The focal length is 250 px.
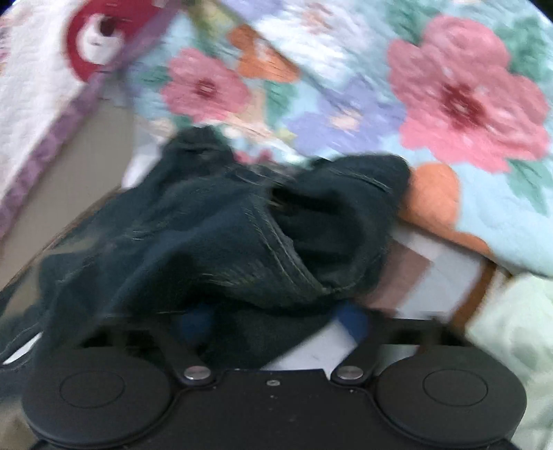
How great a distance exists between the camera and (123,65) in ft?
1.013

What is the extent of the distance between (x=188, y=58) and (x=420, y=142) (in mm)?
388

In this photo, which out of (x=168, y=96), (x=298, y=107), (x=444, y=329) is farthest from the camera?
(x=168, y=96)

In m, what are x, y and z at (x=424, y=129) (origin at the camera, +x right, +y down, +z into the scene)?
(0.141, -0.102, 0.198)

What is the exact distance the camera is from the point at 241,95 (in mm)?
393

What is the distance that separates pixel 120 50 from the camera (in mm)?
285

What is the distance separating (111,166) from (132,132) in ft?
0.262

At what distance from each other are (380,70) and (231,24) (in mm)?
293

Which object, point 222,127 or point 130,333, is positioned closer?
point 130,333

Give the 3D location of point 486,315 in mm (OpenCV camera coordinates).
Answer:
(138, 50, 120)

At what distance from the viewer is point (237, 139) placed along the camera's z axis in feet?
1.153

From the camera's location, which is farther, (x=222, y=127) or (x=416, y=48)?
(x=222, y=127)

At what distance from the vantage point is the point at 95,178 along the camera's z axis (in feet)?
1.355

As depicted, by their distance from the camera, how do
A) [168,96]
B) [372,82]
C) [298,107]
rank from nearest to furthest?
[372,82] → [298,107] → [168,96]

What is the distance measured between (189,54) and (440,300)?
482mm

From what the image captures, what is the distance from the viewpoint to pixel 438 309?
139mm

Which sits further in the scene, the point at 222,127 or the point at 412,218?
the point at 222,127

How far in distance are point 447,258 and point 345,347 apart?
0.336 feet

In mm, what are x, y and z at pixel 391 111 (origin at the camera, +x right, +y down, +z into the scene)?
(128, -139, 238)

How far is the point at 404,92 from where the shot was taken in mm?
207

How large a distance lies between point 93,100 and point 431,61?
0.476 meters

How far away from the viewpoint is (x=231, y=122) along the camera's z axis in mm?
397

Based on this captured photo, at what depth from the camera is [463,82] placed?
141mm
